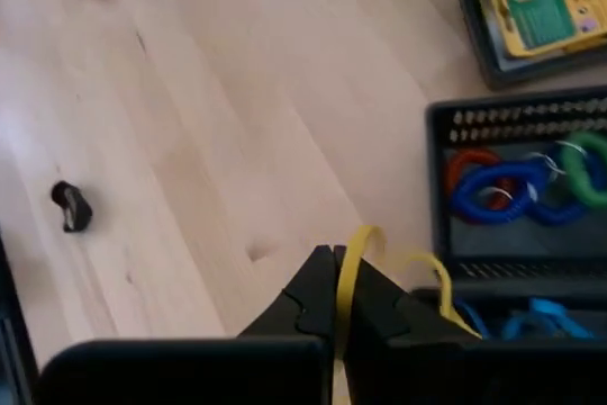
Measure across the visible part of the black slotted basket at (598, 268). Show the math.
Actual span ≈ 11.8 cm
Edge pixels: (544, 93), (544, 296)
Span in the image = 296 − 93 = 203 px
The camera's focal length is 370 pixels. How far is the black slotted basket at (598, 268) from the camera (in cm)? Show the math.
Depth = focal length × actual span ÷ span in the image = 370 × 11.8 ÷ 203 = 21.5 cm
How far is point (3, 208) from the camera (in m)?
0.38
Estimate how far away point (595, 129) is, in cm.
24.2
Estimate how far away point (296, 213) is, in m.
0.30
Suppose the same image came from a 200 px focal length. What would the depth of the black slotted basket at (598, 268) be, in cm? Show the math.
Depth = focal length × actual span ÷ span in the image = 200 × 11.8 ÷ 203 = 11.6 cm
